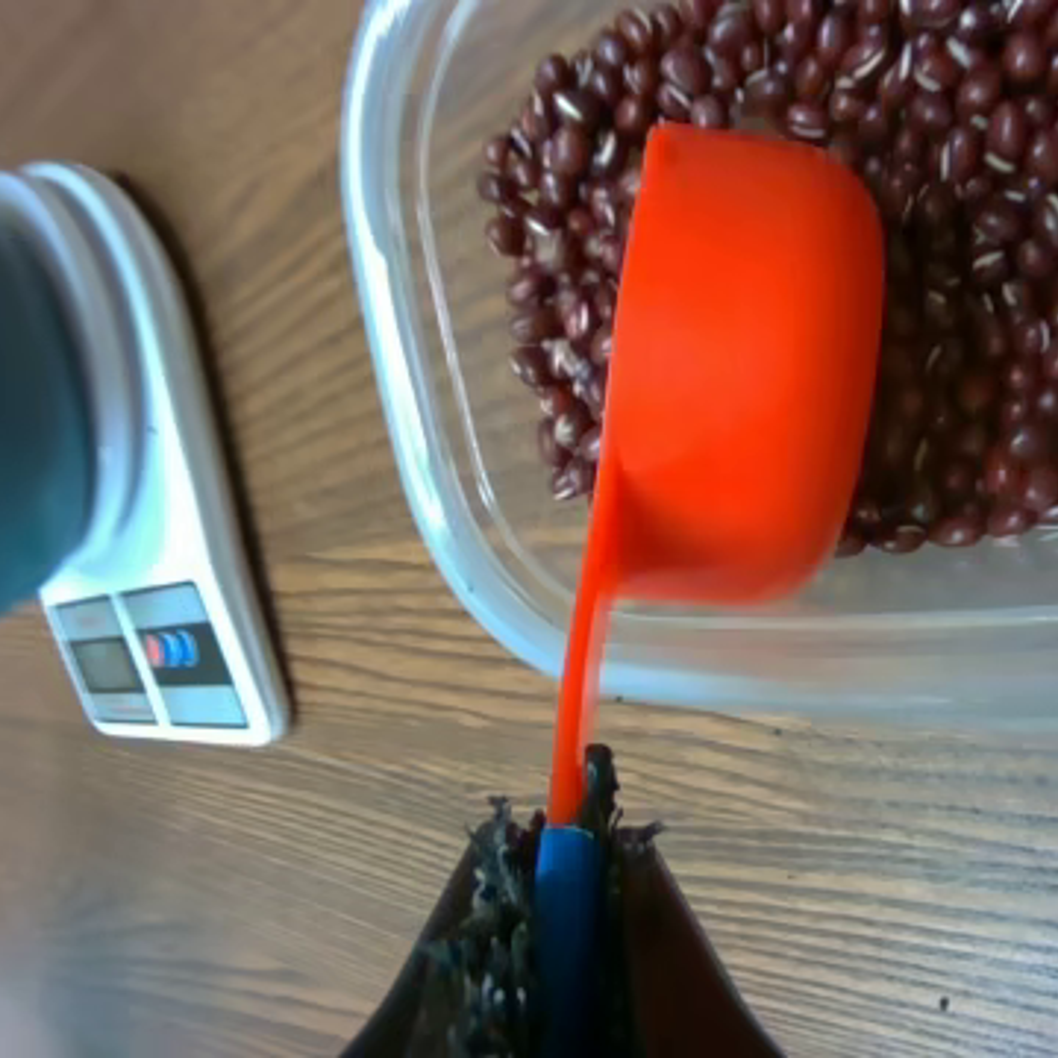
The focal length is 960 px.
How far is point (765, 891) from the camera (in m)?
0.215
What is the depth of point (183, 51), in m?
0.310
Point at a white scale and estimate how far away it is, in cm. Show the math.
Pixel: (151, 603)
Opposite edges: (38, 162), (188, 739)
Apparent size = sqrt((188 - 38)^2 + (739 - 162)^2) = 596 px
Actual size: about 21.4 cm
Depth = focal length * actual size / apparent size = 960 * 21.4 / 596 = 34.5 cm
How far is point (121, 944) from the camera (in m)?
0.492
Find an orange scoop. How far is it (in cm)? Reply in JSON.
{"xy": [753, 289], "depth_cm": 10.8}
